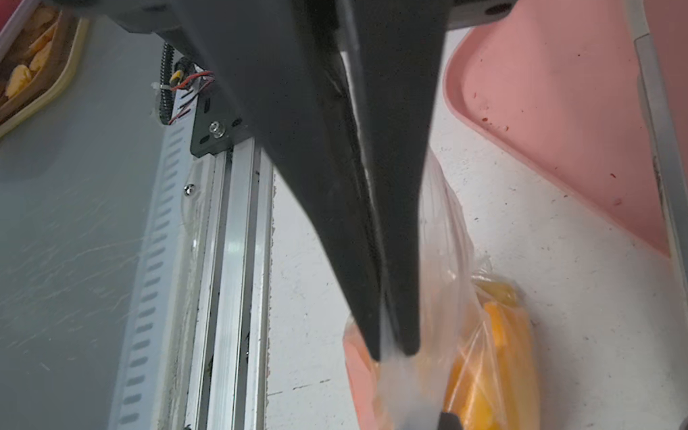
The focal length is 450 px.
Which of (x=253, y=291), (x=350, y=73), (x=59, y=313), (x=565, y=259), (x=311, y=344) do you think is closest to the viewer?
(x=350, y=73)

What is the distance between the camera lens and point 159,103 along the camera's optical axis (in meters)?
0.448

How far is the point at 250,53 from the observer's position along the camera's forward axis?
81mm

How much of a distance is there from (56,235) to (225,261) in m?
0.227

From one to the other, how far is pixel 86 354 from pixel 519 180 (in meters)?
0.326

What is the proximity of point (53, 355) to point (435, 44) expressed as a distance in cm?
40.3

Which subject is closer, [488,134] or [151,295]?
[488,134]

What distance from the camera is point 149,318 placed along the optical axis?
1.108ft

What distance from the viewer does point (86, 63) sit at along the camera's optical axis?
22.60 inches

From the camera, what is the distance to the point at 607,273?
7.10 inches

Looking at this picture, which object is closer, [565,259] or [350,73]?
[350,73]

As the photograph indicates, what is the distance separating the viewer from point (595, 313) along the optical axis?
0.178m

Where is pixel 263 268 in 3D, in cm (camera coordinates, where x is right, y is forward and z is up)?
(-4.8, 29.5, -3.0)

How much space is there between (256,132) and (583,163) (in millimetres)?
171

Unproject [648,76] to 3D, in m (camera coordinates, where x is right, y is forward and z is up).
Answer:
(0.140, 0.191, 0.059)

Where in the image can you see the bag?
(449, 241)

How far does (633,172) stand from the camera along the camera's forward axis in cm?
18.5

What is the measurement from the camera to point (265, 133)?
0.086m
